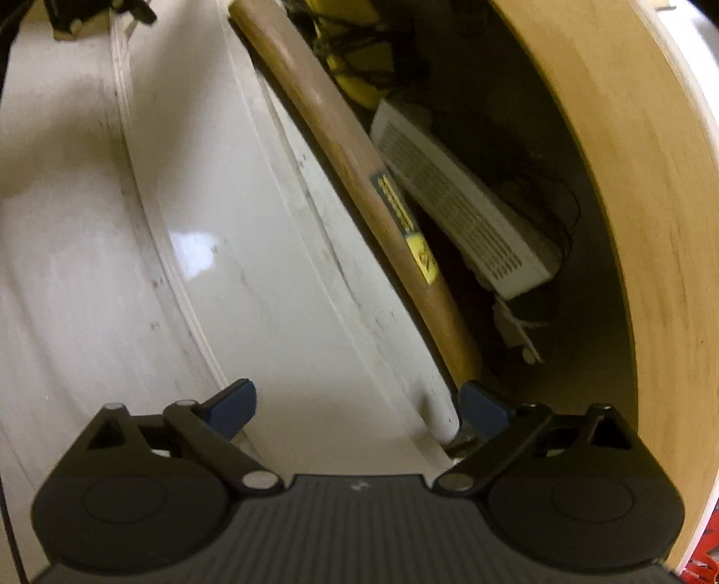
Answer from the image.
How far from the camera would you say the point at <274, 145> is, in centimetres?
14.2 centimetres
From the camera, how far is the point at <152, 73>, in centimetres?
16.7 centimetres
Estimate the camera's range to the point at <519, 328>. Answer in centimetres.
19.7 centimetres
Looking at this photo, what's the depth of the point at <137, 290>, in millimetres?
239 millimetres
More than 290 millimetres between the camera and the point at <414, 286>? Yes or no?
No
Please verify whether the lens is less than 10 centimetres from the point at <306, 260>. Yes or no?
No
